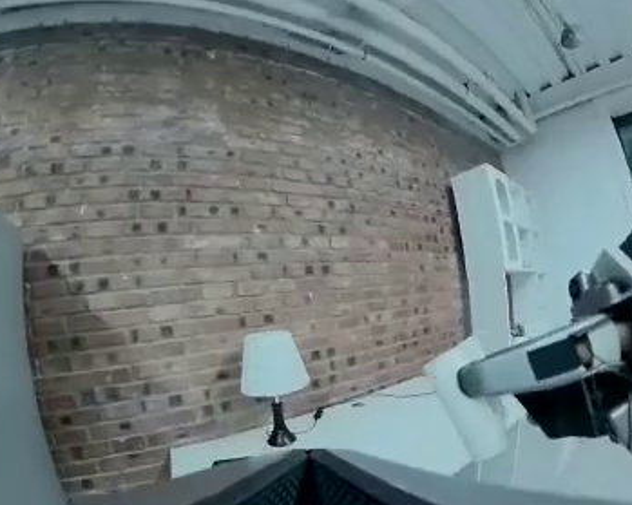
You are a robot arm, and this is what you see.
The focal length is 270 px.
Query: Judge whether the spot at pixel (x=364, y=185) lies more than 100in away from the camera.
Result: No.
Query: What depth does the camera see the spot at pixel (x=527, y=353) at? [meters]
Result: 0.143m.
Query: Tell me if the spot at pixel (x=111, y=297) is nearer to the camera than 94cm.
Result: Yes.
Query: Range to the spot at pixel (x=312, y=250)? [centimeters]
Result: 109.1cm.
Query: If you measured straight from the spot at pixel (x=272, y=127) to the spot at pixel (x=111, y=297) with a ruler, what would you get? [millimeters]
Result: 892mm.
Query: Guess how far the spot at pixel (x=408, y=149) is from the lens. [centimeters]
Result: 157.6cm.
